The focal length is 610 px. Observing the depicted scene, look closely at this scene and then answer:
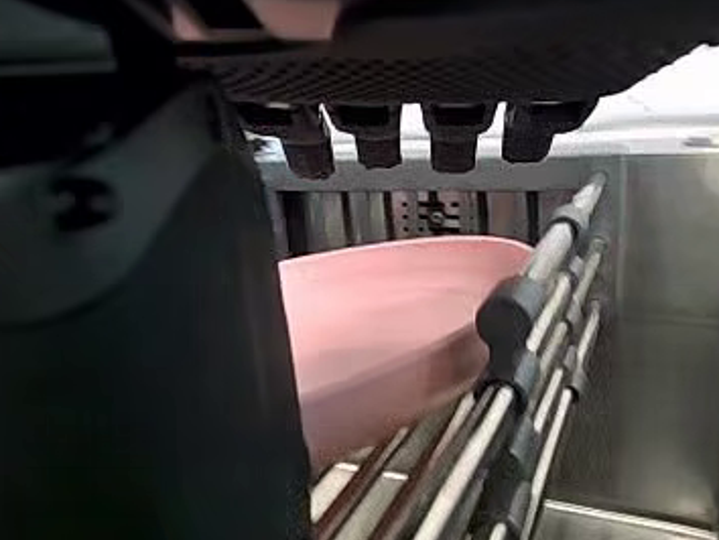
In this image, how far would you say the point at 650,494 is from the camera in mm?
311

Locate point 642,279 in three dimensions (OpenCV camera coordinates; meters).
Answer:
(0.132, 0.005, 0.273)

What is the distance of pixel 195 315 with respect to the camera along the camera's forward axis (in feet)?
0.17

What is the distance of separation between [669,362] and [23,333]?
29.6 cm

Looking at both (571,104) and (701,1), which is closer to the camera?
(701,1)

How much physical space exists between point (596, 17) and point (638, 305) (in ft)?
0.84

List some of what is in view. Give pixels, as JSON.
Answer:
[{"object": "plate", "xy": [395, 333]}]

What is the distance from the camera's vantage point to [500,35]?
0.06 meters

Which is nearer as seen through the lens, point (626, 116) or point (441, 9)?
point (441, 9)

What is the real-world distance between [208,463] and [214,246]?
19mm

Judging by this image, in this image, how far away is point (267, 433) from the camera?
6.3 centimetres

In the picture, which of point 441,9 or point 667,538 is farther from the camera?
point 667,538

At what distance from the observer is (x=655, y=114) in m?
0.38

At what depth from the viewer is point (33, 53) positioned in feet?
0.17

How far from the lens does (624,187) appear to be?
0.874ft

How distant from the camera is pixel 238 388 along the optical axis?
0.192 feet

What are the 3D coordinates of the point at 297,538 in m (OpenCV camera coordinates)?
(-0.007, 0.030, 0.070)
